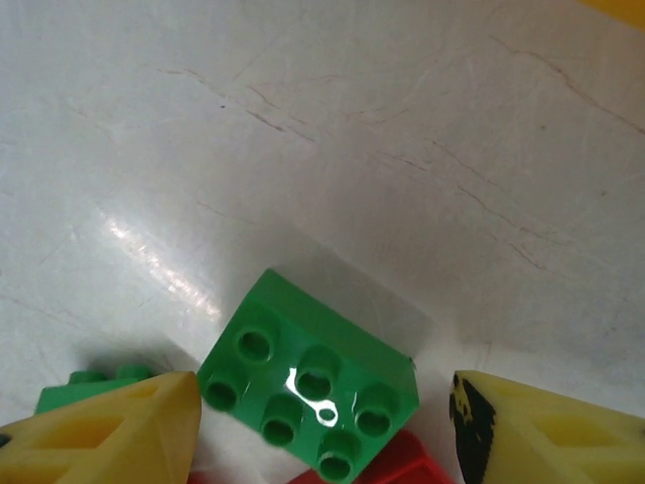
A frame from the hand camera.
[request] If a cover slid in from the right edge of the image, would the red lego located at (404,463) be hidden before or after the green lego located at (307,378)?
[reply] before
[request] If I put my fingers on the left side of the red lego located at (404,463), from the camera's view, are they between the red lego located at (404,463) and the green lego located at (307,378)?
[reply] yes
